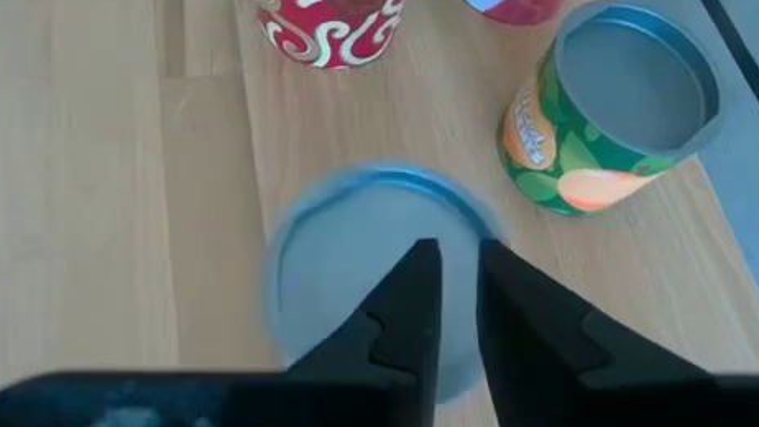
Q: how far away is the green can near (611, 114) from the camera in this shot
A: Approximately 7.0 inches
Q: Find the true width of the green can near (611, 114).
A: Approximately 3.2 inches
